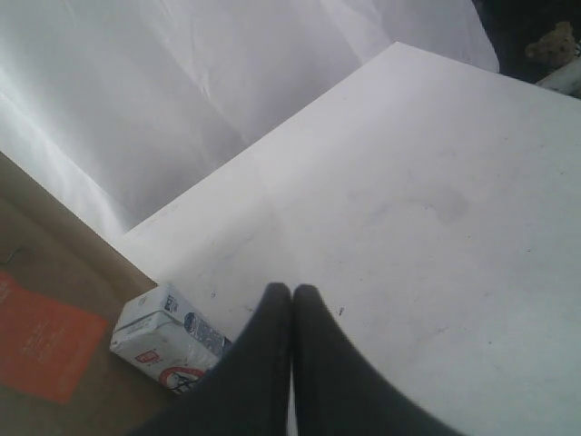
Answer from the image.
Prompt: How much approach distance remains between the fingertips and the pouch in millimeters? Roughly is fine. Leave out the unit.
Response: 141

Prompt: Compute the x-y correction (tool frame, no approach) needed to point the gripper at the carton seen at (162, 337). Measure in millimeters. Roughly is fine.
Response: left: 84; down: 123

Prompt: For alignment with the pouch, how much vertical motion in the tool frame does the gripper need in millimeters? Roughly is fine.
Response: down: 122

Prompt: I need to center on the pouch. Shift left or right?
Response: left

Prompt: With 100mm more along my pointing direction, would I still be short of the carton?
Response: Yes

